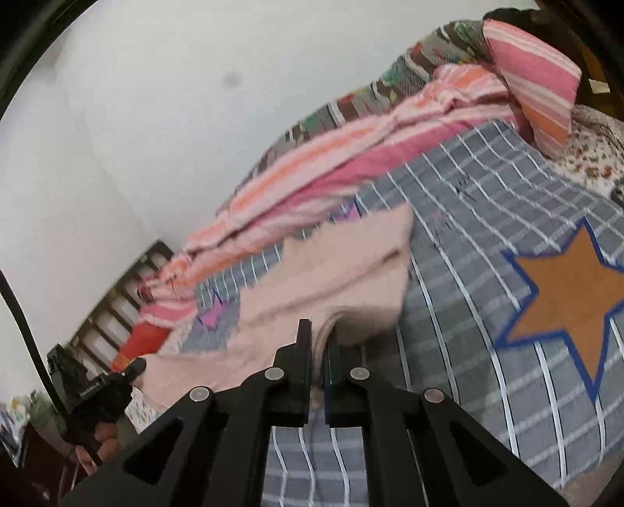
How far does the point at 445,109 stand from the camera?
369mm

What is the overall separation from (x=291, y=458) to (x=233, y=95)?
979 millimetres

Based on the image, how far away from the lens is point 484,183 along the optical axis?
0.32 metres

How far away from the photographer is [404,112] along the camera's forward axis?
426 millimetres

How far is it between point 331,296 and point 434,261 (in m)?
0.17

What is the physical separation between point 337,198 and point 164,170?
0.93m

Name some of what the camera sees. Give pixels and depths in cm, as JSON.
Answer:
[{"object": "duvet", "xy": [468, 273], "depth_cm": 22.9}]

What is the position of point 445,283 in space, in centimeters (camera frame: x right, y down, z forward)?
(14.6, 2.0, 24.5)

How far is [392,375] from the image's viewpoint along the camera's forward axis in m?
0.21

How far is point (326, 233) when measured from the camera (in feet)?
1.74

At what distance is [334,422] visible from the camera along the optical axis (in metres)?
0.07

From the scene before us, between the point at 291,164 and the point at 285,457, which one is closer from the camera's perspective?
the point at 285,457

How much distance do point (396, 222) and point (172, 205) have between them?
1121 millimetres

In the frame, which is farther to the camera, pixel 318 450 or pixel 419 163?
pixel 419 163

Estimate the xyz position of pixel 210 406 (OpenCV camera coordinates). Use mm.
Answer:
(-33, 44, 60)

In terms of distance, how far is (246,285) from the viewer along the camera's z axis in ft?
2.15

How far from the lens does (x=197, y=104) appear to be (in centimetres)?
70.5

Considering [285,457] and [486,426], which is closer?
[486,426]
